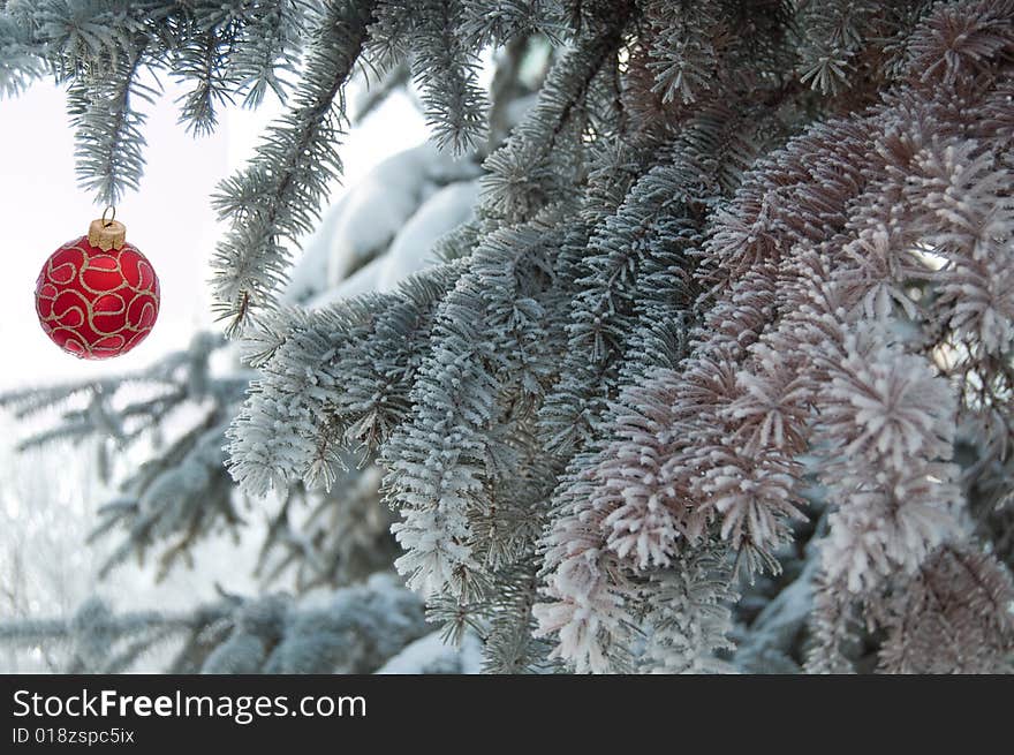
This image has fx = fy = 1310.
Does the red christmas ball have a width larger than 4 in? No.
Please report the distance between the lens and the red christmas ball. Use inches. Leave out the unit. 25.8
